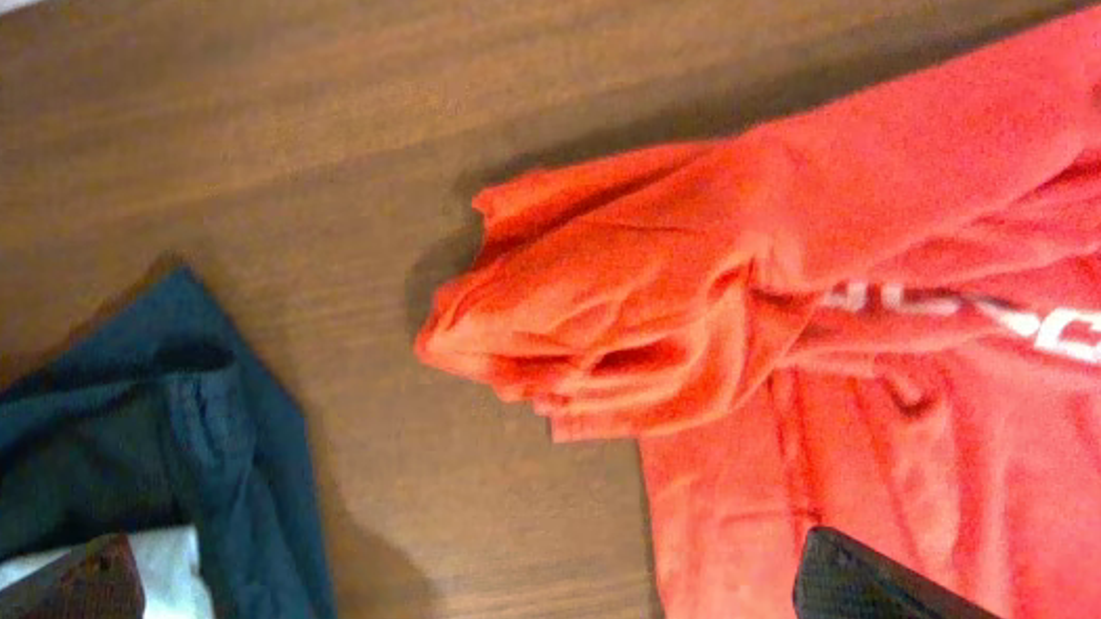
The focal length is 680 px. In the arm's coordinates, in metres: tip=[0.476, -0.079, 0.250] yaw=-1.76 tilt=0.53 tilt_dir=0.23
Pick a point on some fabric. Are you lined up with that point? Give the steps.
Fabric: pixel (818, 296)
Where the gripper would land: (587, 409)
Error right in the image ~ 0.103 m
Error up in the image ~ 0.055 m
Image right, in the arm's axes = (cos(yaw), sin(yaw)) = (cos(-1.76), sin(-1.76)) = (-0.188, -0.982)
Image up, in the arm's axes = (-sin(yaw), cos(yaw)) = (0.982, -0.188)
Move = error right * image right + error up * image up = 0.103 * (-0.188, -0.982) + 0.055 * (0.982, -0.188) = (0.035, -0.111) m
New position = tip + move = (0.476, -0.079) + (0.035, -0.111) = (0.511, -0.190) m
Length of the move = sqrt(0.035**2 + (-0.111)**2) = 0.116 m
Lined up (within 0.02 m)? 0.116 >= 0.02, so no
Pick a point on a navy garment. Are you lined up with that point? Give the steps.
Navy garment: pixel (143, 439)
Where the gripper would land: (587, 409)
Error right in the image ~ -0.226 m
Error up in the image ~ -0.020 m
Image right, in the arm's axes = (cos(yaw), sin(yaw)) = (cos(-1.76), sin(-1.76)) = (-0.188, -0.982)
Image up, in the arm's axes = (-sin(yaw), cos(yaw)) = (0.982, -0.188)
Move = error right * image right + error up * image up = -0.226 * (-0.188, -0.982) + (-0.020) * (0.982, -0.188) = (0.023, 0.226) m
New position = tip + move = (0.476, -0.079) + (0.023, 0.226) = (0.499, 0.147) m
Length of the move = sqrt(0.023**2 + 0.226**2) = 0.227 m
Lined up (within 0.02 m)? 0.227 >= 0.02, so no
